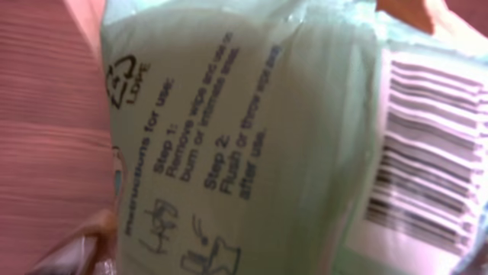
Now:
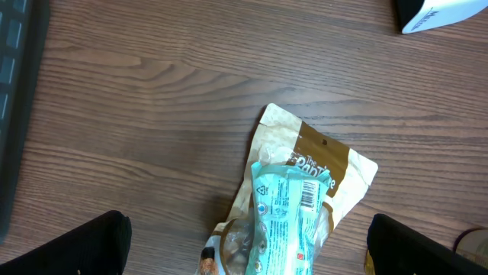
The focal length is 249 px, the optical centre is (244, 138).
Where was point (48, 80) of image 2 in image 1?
out of view
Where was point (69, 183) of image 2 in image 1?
[16, 164]
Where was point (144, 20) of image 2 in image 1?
out of view
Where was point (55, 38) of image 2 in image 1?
out of view
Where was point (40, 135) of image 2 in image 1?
out of view
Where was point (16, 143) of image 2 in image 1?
out of view
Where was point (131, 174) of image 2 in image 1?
[97, 146]
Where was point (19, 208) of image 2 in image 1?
out of view
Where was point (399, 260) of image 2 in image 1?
on the gripper
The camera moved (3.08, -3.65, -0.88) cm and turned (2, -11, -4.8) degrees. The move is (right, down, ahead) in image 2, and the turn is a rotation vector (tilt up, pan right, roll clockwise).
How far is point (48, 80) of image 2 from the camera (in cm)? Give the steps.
In image 1: out of view, so can't triangulate
Depth ≈ 29.6 cm
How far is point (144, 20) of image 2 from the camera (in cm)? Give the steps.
In image 1: out of view, so can't triangulate
Depth ≈ 29.5 cm
